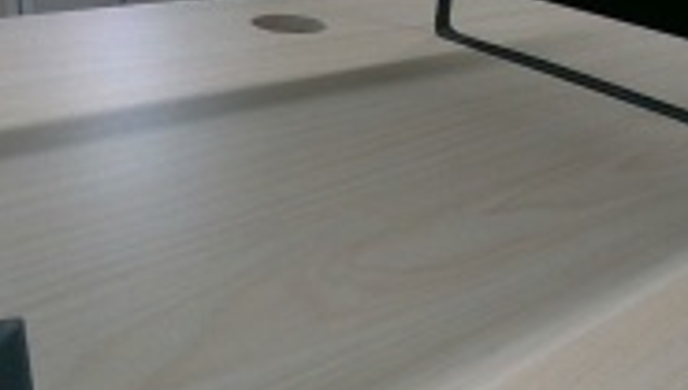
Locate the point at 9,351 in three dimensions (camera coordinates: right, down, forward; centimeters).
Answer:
(-3.6, 1.7, 8.6)

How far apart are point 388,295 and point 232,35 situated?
1.022ft

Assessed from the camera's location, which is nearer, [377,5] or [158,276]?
[158,276]

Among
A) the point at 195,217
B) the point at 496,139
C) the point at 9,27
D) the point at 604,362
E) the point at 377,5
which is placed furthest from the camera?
the point at 377,5

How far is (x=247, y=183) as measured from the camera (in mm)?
324

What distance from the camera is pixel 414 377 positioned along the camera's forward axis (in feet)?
0.714

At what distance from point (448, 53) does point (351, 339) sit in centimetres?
33.1

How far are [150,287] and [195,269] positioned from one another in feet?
0.056

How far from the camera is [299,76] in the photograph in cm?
45.6

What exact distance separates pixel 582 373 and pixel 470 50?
35.5cm

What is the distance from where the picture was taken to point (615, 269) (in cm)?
28.3

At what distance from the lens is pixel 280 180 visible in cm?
32.9

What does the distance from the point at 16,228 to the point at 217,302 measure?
3.26 inches

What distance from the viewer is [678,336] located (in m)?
0.248

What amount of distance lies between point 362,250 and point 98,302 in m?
0.091

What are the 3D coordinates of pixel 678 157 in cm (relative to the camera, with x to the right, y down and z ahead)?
(16.4, -1.8, 39.6)

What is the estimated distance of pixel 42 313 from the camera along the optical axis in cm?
23.3

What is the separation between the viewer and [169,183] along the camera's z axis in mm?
318

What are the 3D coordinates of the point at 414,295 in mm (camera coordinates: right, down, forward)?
(23, 32, 255)

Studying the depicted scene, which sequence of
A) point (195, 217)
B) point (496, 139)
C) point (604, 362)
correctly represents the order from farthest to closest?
point (496, 139), point (195, 217), point (604, 362)

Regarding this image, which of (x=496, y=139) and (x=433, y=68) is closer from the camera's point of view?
(x=496, y=139)

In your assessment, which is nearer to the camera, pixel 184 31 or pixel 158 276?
pixel 158 276

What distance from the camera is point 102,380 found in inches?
8.14
